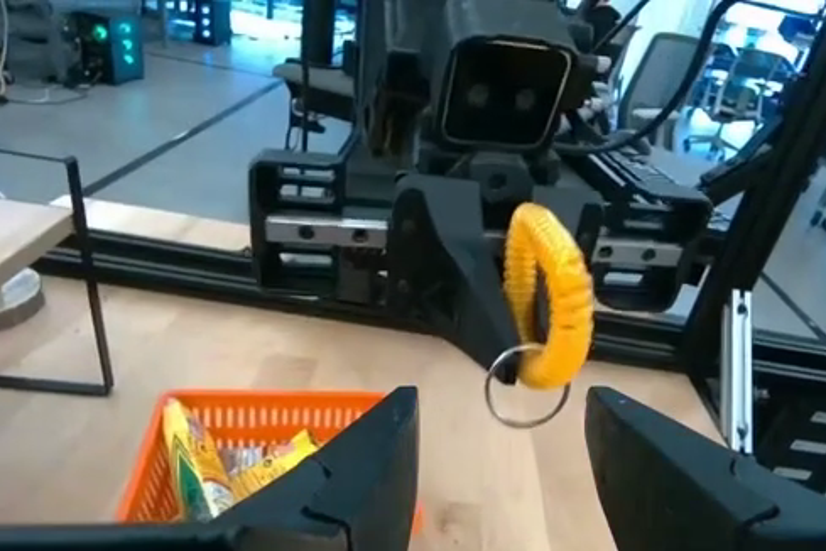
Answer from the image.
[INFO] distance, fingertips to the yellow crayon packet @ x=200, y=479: 24.8 centimeters
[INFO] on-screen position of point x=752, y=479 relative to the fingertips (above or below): Below
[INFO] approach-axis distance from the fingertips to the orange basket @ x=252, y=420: 21.7 centimeters
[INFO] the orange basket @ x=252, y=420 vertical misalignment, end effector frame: Down by 13.6 centimeters
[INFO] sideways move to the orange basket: Left by 14.2 centimeters
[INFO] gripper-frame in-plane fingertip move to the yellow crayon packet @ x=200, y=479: Left by 14.7 centimeters, down by 13.2 centimeters
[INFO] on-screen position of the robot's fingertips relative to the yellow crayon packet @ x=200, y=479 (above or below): Above
